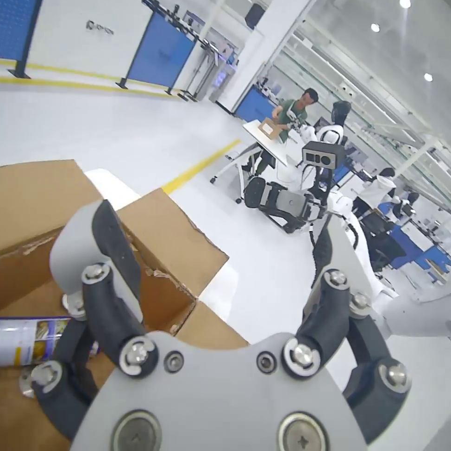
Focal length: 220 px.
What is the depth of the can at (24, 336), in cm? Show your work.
Actual span ≈ 6.4 cm
Edges: (24, 317), (25, 366)
Apparent span = √((25 - 24)² + (366 - 317)²) = 49 px
Depth = focal length · actual span / apparent span = 220 · 6.4 / 49 = 28.7 cm
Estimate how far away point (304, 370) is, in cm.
5.2
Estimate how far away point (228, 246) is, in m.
2.000
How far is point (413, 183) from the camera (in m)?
5.798
